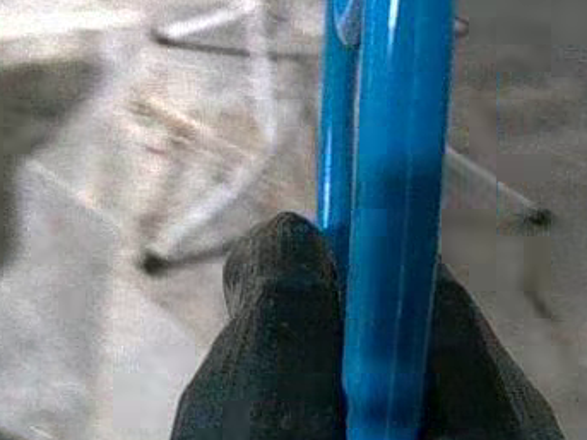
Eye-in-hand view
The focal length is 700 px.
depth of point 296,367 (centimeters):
6.2
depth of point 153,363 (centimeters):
88.5
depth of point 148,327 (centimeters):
91.6
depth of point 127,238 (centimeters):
101.0
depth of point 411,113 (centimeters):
5.5
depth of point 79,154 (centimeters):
112.0
